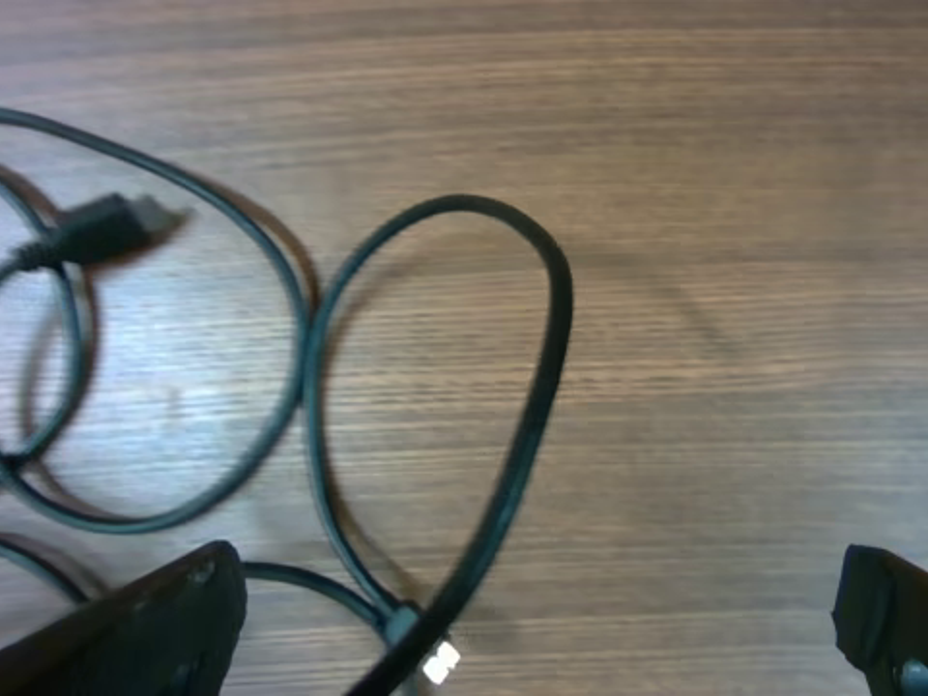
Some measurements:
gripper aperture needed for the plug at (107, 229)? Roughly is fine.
about 23 millimeters

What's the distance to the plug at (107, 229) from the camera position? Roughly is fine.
about 233 millimeters

